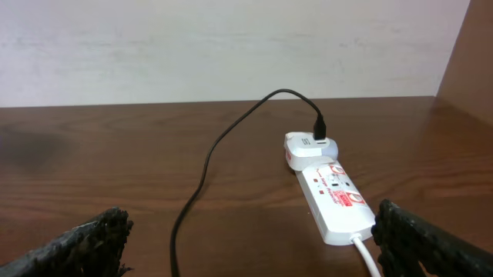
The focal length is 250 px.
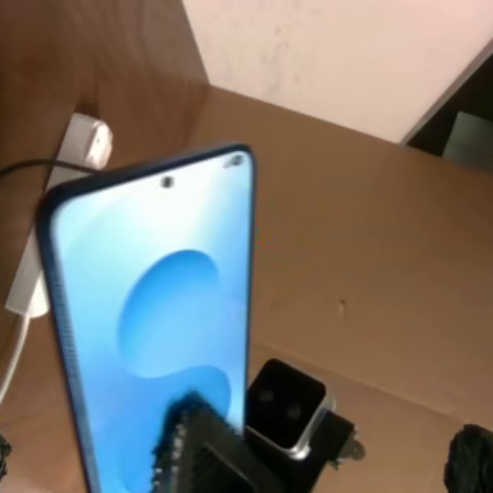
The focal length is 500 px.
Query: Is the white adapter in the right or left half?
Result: left
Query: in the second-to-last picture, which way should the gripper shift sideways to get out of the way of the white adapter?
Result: left
